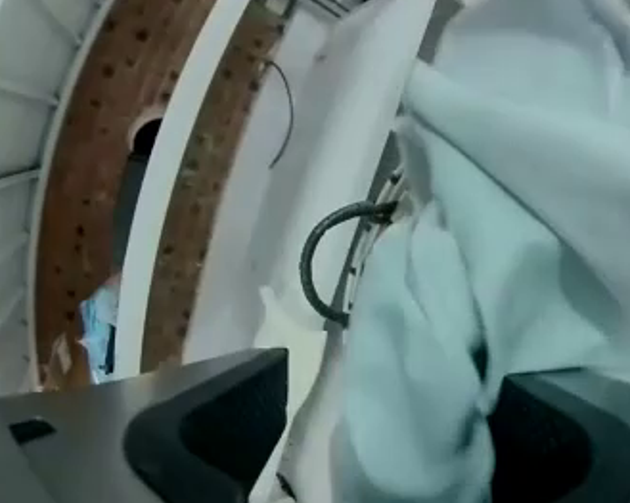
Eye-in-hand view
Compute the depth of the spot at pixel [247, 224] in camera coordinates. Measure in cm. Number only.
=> 119.0
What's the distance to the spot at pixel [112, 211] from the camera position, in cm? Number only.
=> 99.9
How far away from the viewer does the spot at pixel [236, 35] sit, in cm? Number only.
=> 91.0
